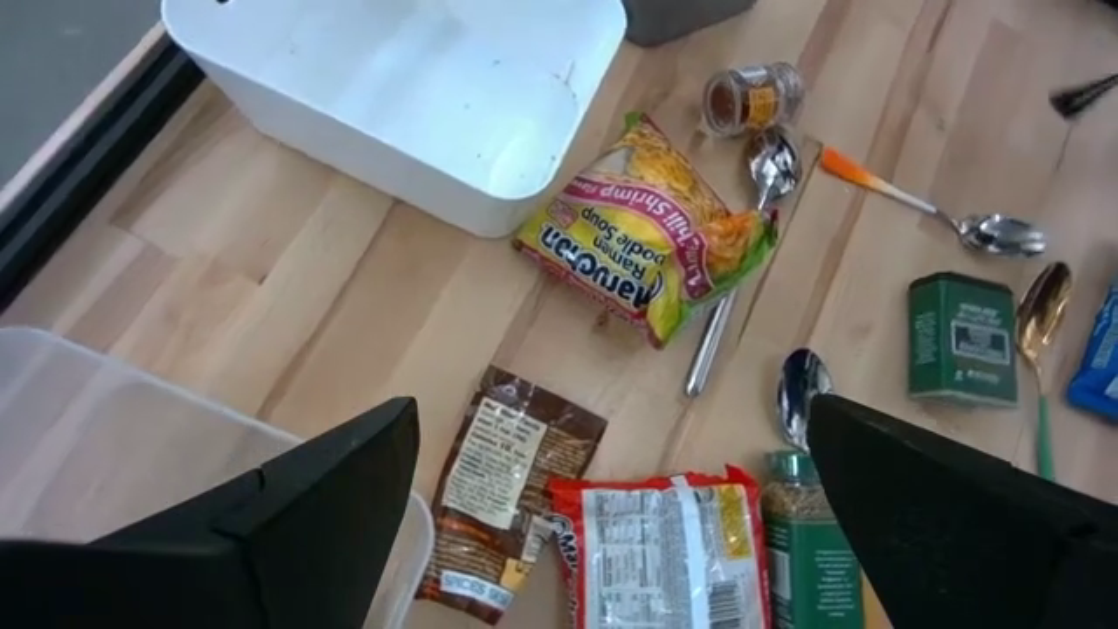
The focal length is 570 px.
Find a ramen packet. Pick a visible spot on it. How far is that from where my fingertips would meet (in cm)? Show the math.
Where the fingertips would meet: pixel (616, 418), depth ~ 11.0 cm
Ramen packet: pixel (647, 254), depth ~ 29.5 cm
Forward = object depth - fingertip depth = 29.5 - 11.0 = 18.5 cm
Right of the fingertips ~ 3.3 cm
Down from the fingertips ~ -5.3 cm
Total distance = sqrt(forward**2 + right**2 + down**2) = sqrt(18.5**2 + 3.3**2 + (-5.3)**2) = 19.5 cm
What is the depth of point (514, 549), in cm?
28.7
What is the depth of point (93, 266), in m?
0.299
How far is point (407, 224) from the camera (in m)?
0.336
